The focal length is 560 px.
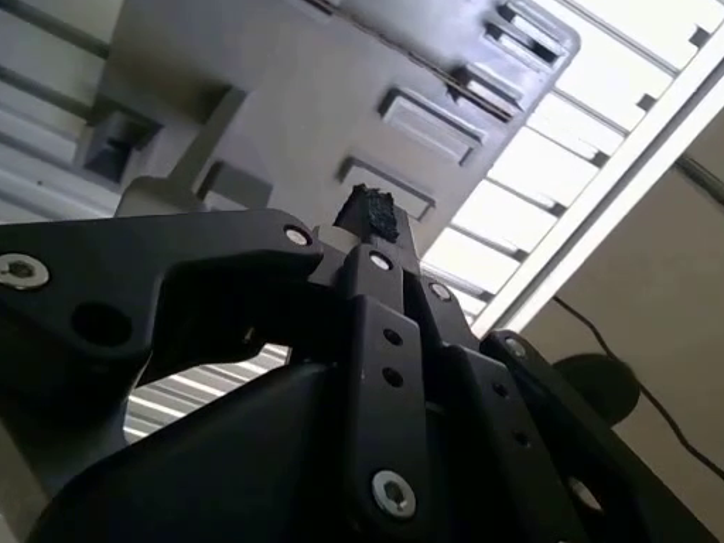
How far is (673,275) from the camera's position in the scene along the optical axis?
140.3cm

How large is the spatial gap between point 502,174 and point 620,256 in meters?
1.16

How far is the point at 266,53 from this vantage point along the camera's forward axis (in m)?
0.29

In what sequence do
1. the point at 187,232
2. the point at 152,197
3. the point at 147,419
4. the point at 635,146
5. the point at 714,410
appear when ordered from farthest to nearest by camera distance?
the point at 714,410
the point at 147,419
the point at 635,146
the point at 152,197
the point at 187,232

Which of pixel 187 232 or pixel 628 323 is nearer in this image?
pixel 187 232

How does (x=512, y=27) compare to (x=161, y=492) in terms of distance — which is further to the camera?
(x=512, y=27)

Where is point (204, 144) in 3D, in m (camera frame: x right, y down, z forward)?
(-0.068, -0.054, 0.237)

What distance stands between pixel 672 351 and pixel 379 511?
1735 millimetres

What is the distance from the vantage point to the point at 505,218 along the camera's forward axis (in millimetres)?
358

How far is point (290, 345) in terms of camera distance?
4.32 inches

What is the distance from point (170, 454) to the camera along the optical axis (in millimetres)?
63

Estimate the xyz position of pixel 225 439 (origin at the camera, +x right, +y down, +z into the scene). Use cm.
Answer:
(-1.7, 2.1, 6.9)

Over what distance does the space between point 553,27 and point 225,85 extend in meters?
0.17

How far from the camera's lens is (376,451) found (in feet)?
0.23

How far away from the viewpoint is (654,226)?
4.326ft

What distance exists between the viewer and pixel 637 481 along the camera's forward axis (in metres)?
0.09

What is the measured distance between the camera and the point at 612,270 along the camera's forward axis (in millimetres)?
1392

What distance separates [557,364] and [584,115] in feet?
4.48

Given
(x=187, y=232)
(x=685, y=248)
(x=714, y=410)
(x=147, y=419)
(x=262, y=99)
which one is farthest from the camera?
(x=714, y=410)

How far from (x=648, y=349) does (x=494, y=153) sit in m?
1.45

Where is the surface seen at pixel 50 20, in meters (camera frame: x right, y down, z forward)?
(-0.166, -0.133, 0.287)

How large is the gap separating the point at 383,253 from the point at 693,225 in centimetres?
142.9

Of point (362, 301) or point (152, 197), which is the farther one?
point (152, 197)
